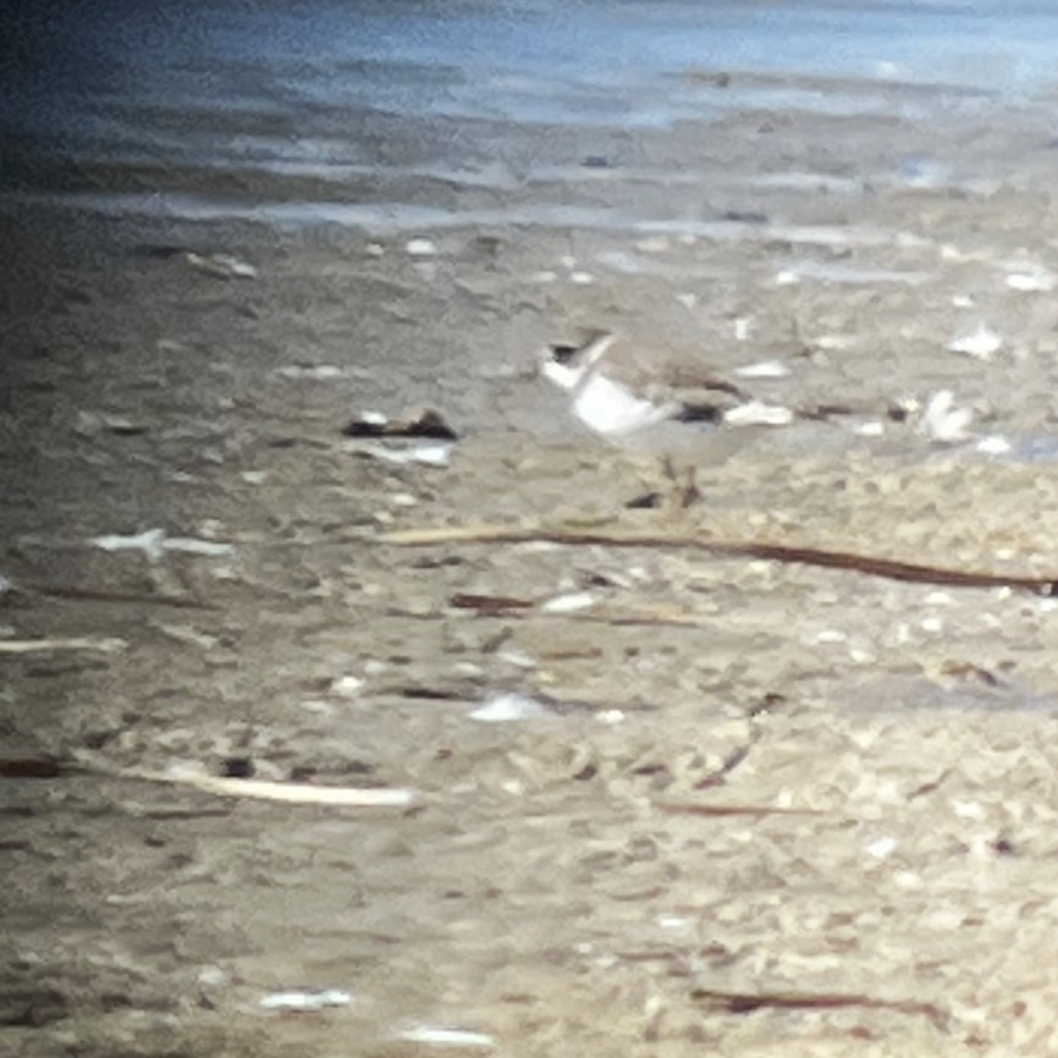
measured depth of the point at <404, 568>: 240 cm
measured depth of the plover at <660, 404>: 257 cm
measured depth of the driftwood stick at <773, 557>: 241 cm
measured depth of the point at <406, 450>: 252 cm
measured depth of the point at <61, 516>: 244 cm
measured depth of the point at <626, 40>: 317 cm
